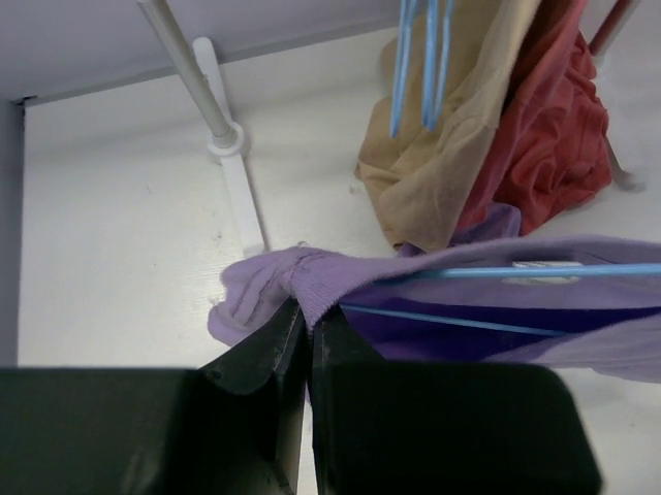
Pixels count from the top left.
[request] distance camera point (631, 143)
Roughly is fine. Spell it out.
[reply] Fifty-two centimetres.
[request] Is point (512, 23) farther from the camera than point (135, 191)? Answer yes or no.
[reply] No.
[request] Depth to point (63, 139), please. Roughly is fine. Spell it out.
[reply] Sixty-two centimetres.
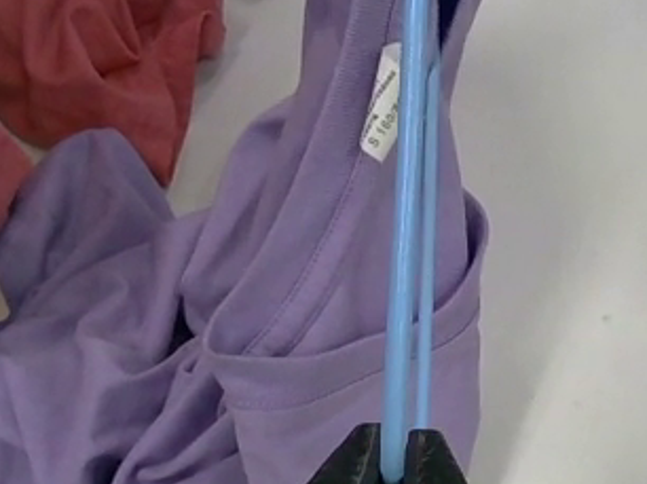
[request] distance camera point (157, 201)
Roughly is fine. Spell it out.
[reply] Forty-three centimetres.
[request] Is point (201, 400) farther from the camera than point (603, 5)? Answer yes or no.
[reply] No.
[request] Depth to point (66, 282), please. Roughly is fine. Spell it out.
[reply] Thirty-eight centimetres.
